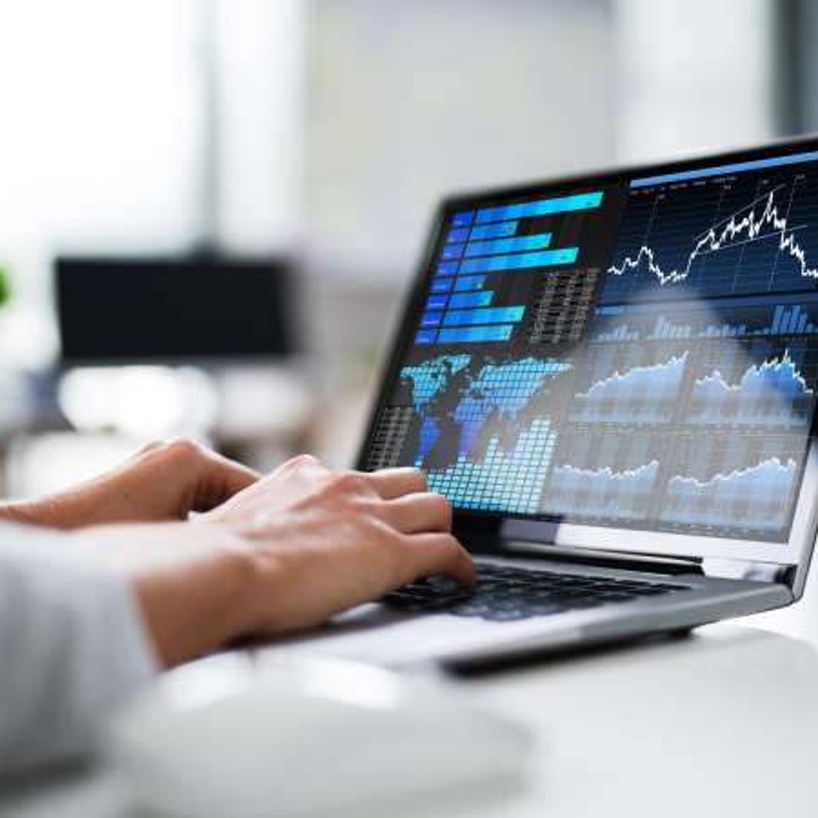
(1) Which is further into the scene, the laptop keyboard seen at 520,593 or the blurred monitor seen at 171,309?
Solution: blurred monitor
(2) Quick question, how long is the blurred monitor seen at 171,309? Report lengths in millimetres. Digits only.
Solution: 458
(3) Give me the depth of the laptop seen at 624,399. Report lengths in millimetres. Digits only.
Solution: 1024
